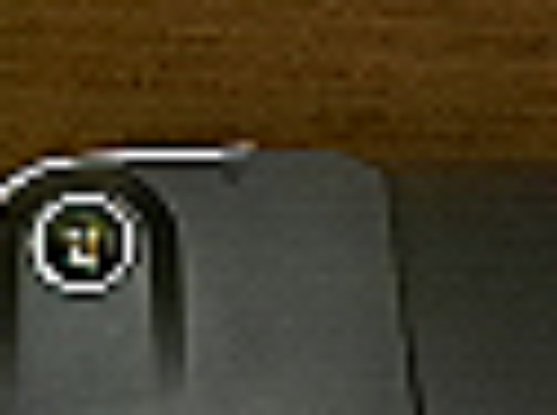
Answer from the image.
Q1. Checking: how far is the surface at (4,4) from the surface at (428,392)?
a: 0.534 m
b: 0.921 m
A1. a

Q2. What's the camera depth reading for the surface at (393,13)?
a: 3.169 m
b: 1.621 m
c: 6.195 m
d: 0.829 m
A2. d

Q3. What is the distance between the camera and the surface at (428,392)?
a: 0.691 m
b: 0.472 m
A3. b

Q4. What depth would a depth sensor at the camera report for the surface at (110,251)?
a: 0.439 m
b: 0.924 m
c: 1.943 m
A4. a

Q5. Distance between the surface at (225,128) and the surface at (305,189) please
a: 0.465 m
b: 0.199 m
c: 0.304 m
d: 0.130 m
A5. c

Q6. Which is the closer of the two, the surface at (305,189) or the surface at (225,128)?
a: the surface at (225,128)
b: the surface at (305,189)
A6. b

